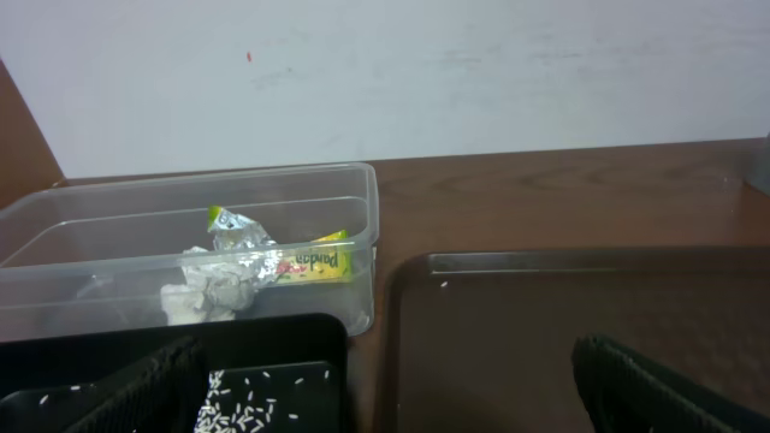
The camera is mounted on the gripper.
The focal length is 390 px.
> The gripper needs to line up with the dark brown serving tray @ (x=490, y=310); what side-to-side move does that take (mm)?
85 mm to the right.
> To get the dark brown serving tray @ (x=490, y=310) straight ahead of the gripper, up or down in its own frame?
Down.
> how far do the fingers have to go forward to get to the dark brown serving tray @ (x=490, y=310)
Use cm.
18.7 cm.
